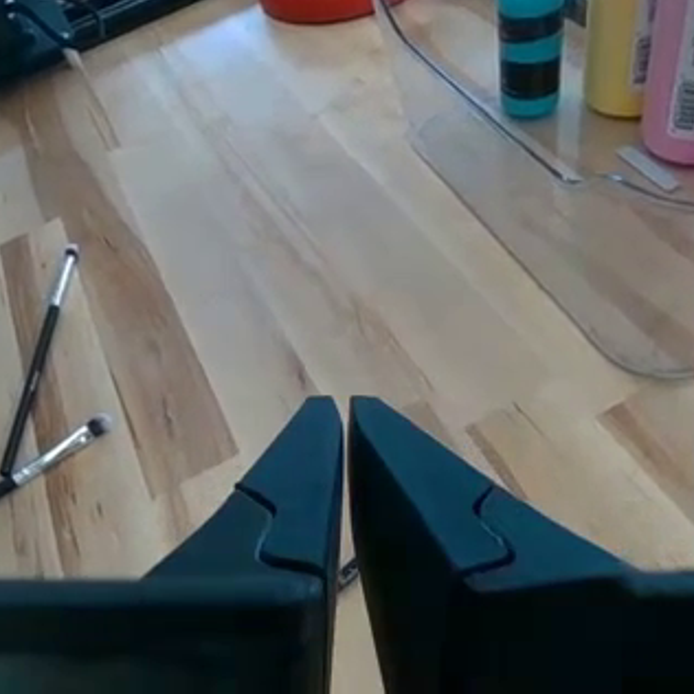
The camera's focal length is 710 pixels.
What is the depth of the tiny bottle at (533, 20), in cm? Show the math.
Real span ≈ 3.2 cm
Opposite edges: (499, 20), (561, 20)
Span in pixels = 561 - 499 = 62 px
Distance = focal length × real span / span in pixels = 710 × 3.2 / 62 = 36.6 cm
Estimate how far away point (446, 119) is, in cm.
43.4
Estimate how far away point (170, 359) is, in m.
0.36
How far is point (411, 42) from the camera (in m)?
0.50
